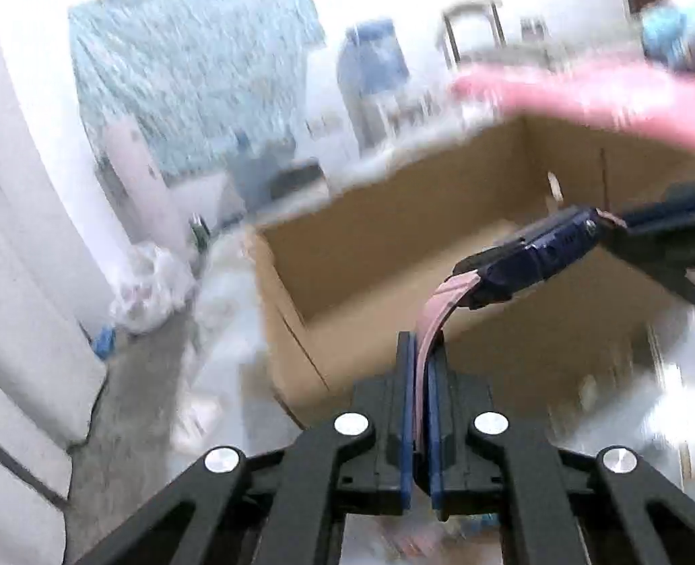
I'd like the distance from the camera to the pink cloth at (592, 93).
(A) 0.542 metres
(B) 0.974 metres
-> A
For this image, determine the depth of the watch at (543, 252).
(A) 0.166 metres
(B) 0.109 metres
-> B
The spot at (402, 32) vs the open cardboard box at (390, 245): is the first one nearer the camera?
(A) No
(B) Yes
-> A
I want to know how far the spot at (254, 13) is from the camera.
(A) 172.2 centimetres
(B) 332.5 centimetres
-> A
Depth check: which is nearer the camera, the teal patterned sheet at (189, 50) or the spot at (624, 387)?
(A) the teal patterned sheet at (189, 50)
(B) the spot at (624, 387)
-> B
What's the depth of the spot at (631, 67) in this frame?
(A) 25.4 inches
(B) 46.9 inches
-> A
